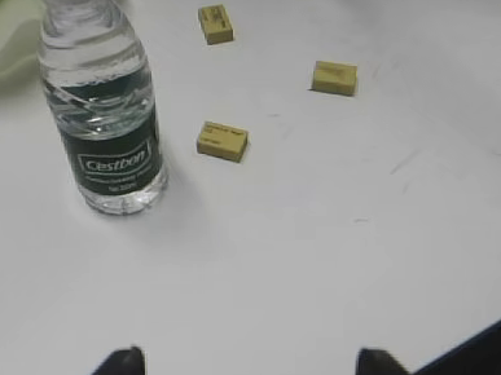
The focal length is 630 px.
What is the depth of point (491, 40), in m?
0.504
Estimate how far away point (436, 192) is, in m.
0.423
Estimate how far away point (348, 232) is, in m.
0.406
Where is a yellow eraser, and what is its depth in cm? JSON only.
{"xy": [225, 142], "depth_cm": 43.5}
